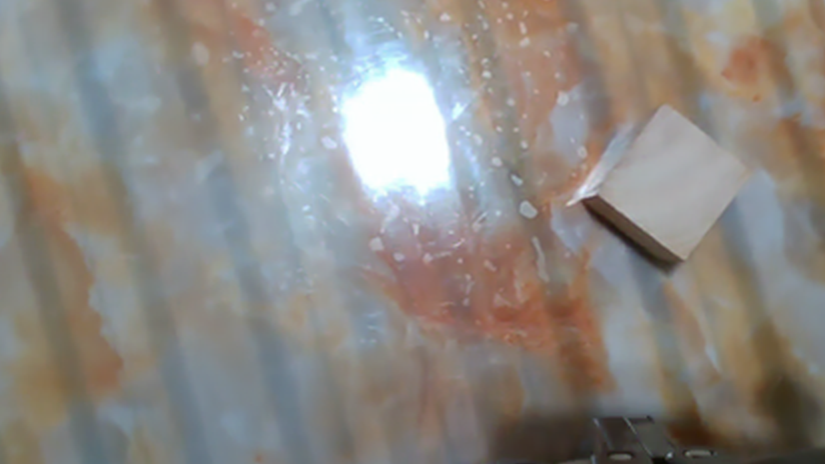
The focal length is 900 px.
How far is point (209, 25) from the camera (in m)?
0.428
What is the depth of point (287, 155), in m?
0.428
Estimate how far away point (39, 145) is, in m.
0.424
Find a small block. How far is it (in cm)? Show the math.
Position in the image: (665, 193)
Endpoints: (624, 152), (714, 223)
Apparent size = sqrt((714 - 624)**2 + (223 - 152)**2) = 115 px
True size ~ 4.9 cm
Distance from the camera = focal length * true size / apparent size = 900 * 4.9 / 115 = 38.3 cm
